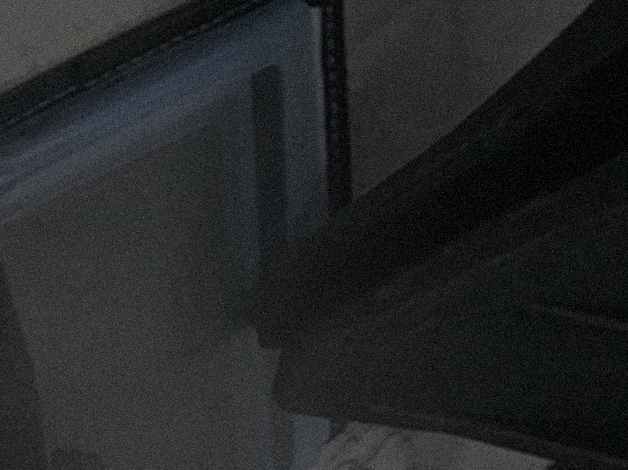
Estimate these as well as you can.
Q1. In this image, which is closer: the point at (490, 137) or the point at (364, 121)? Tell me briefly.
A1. That's the point at (490, 137).

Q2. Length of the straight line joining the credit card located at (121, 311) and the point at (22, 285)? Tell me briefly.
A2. Around 2.2 centimetres, point to point.

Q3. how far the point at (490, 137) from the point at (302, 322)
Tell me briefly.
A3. 4.2 centimetres or so.

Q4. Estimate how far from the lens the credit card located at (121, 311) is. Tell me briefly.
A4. Maybe 15.7 centimetres.

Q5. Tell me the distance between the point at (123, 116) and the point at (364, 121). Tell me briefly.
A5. It comes to 7.9 centimetres.

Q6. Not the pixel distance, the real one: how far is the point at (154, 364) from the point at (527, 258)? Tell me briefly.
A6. Roughly 5.9 centimetres in a straight line.

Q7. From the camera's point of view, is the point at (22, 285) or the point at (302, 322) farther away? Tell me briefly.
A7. The point at (302, 322) is the farther one.

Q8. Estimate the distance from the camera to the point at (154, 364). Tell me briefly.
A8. Estimated at 16.6 centimetres.

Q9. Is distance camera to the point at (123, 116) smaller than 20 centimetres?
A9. yes

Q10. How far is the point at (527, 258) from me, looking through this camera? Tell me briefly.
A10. About 15.3 centimetres from the camera.

